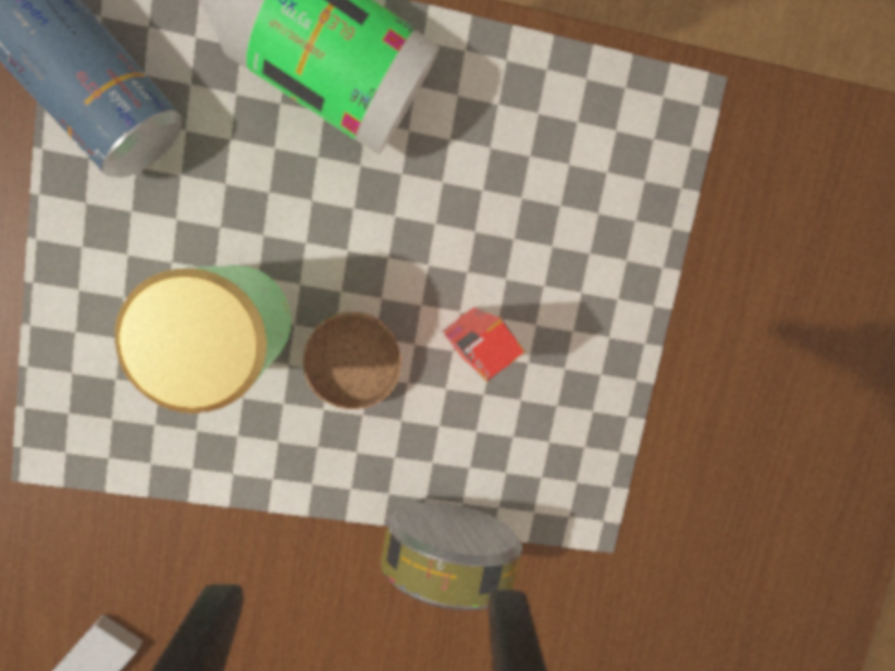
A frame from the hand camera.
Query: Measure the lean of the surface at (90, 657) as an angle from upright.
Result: 90 deg.
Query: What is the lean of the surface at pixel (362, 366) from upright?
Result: 90 deg.
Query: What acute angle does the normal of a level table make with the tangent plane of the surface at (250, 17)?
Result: 62 deg.
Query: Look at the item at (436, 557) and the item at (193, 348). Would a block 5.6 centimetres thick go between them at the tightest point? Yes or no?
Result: Yes.
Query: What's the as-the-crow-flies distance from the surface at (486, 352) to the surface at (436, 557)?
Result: 12.0 centimetres.
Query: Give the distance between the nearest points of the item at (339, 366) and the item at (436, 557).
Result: 6.9 centimetres.
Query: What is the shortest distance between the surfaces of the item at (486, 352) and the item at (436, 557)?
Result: 10.0 centimetres.
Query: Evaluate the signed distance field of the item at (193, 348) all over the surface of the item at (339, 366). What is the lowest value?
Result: 1.2 centimetres.
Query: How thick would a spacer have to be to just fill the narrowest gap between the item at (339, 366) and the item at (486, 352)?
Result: 3.0 centimetres.
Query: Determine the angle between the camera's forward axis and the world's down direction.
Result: 10 deg.
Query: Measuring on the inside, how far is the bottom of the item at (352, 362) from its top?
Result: 1.9 centimetres.
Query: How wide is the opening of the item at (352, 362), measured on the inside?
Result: 5.8 centimetres.
